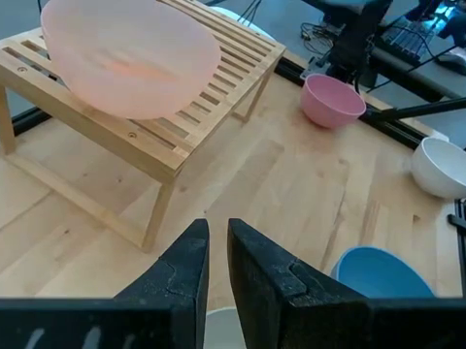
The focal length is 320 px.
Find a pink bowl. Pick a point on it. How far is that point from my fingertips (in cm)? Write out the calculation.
Where the fingertips would meet: pixel (222, 232), depth: about 11.0 cm
Pink bowl: pixel (321, 105), depth: about 66.8 cm
Ahead = object depth - fingertip depth = 66.8 - 11.0 = 55.8 cm
Right of the fingertips: about 26.3 cm
Down from the fingertips: about -17.4 cm
Straight-line distance = sqrt(ahead^2 + right^2 + down^2) = sqrt(55.8^2 + 26.3^2 + (-17.4)^2) = 64.1 cm
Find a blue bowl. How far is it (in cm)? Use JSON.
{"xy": [371, 270], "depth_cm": 44.1}
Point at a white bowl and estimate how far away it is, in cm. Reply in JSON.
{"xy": [464, 178], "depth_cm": 65.8}
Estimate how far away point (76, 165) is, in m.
0.470
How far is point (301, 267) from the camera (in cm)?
7.0
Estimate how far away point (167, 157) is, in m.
0.298
